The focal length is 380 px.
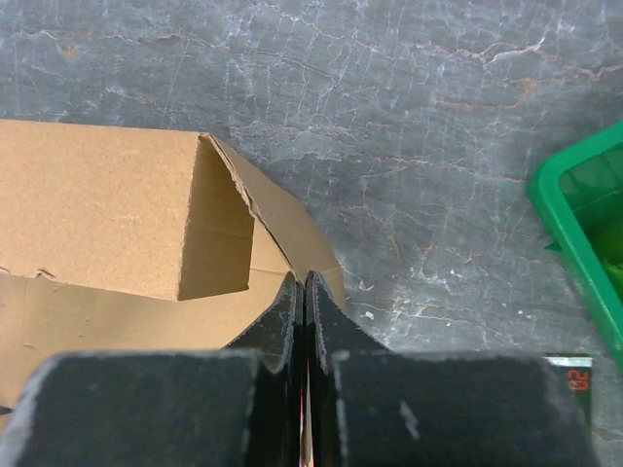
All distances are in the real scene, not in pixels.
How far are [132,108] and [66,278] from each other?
245 millimetres

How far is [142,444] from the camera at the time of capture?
29 mm

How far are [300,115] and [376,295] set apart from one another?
6.29 inches

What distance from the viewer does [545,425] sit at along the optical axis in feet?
0.099

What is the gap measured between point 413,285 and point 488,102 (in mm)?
153

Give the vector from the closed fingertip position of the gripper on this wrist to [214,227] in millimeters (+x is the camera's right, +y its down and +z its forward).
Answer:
(-35, -21, 1)

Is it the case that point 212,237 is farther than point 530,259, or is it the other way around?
point 530,259

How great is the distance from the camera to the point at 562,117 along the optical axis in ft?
0.923

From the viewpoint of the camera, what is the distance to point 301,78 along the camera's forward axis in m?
0.308

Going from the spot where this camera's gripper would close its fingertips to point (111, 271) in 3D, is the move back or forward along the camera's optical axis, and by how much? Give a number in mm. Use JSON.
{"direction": "back", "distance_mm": 18}

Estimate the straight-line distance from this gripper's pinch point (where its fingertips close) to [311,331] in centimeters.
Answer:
5.8

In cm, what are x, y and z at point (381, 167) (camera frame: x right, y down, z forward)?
(5.7, -5.3, 30.4)

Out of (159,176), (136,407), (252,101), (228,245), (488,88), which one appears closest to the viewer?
(136,407)

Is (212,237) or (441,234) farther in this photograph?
(441,234)

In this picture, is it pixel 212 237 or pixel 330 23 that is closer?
pixel 212 237

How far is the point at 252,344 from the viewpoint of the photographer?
0.266ft

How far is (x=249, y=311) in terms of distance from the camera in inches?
12.49

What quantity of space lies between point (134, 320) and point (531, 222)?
338mm

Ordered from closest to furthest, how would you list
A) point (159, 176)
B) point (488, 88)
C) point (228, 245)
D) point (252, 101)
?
point (159, 176)
point (228, 245)
point (488, 88)
point (252, 101)

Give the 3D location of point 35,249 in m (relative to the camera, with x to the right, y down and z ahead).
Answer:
(-0.100, 0.006, 0.137)

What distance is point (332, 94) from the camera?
30.5 cm

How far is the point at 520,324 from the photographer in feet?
0.973

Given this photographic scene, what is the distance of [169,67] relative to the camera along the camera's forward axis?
1.064 feet

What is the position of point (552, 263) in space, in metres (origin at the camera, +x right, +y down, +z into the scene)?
(0.187, 0.022, 0.290)

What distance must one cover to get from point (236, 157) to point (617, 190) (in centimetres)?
28.7

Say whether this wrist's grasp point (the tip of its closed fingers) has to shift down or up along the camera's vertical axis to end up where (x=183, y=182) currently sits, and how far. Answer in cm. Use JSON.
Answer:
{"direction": "up", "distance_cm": 3.6}

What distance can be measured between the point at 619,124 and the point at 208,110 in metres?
0.289
